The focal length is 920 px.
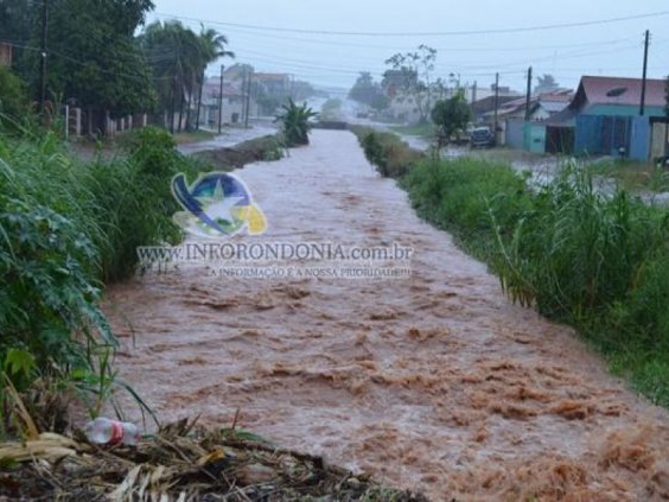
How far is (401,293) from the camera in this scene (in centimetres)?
1167

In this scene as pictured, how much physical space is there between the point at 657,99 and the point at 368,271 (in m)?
36.4

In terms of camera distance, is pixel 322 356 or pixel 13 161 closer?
pixel 13 161

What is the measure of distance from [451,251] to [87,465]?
12.2m

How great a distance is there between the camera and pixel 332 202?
893 inches

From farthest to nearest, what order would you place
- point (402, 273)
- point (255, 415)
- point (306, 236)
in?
point (306, 236) → point (402, 273) → point (255, 415)

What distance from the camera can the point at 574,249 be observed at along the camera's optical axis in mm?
9730

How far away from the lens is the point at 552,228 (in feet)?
32.8

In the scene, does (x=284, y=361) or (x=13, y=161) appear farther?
(x=284, y=361)

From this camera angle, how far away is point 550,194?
34.5 ft

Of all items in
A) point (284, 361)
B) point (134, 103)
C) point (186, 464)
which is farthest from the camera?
point (134, 103)

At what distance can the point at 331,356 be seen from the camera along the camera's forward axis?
8695 millimetres

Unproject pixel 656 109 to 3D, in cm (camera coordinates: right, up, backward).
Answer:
(1518, 665, -4339)

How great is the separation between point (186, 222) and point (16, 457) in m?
11.8

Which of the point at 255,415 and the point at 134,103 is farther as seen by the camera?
the point at 134,103

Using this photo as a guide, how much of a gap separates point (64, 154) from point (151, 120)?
4621cm

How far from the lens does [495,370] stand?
8.38 metres

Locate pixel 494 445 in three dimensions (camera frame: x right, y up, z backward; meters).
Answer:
(1.12, -1.37, -6.47)

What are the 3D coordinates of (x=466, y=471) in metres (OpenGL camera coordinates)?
(0.85, -1.42, -5.93)

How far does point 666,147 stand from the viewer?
2947 cm

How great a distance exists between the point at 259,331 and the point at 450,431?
3223 millimetres

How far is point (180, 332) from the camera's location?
30.9ft

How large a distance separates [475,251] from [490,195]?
7.34 ft
